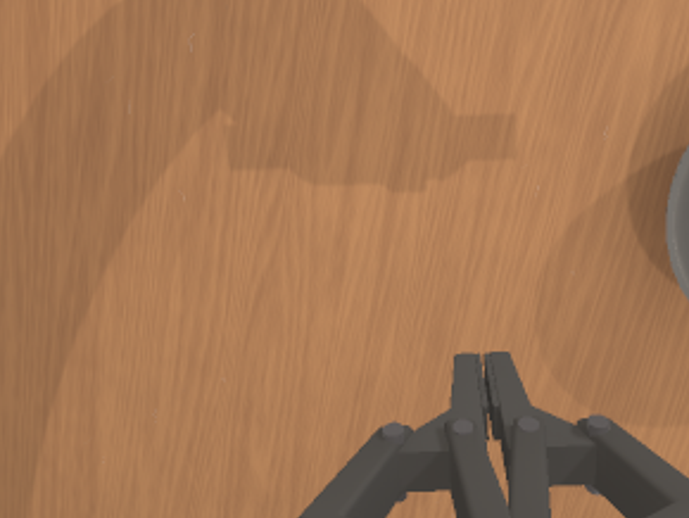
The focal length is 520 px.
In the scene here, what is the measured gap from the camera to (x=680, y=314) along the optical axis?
24.3 centimetres

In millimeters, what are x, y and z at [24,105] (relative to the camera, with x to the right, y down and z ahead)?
(-143, -73, 262)

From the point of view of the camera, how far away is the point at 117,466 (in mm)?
326

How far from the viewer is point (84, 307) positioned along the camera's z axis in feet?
0.967

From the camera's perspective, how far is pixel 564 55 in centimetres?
21.1

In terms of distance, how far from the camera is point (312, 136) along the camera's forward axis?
244mm

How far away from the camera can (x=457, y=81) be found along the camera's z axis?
0.224 m

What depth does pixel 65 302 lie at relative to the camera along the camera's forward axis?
29.5 centimetres

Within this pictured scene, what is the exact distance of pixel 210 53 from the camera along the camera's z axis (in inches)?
9.42

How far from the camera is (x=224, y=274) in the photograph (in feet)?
0.905

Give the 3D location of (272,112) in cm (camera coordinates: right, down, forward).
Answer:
(-3.2, -6.9, 24.4)
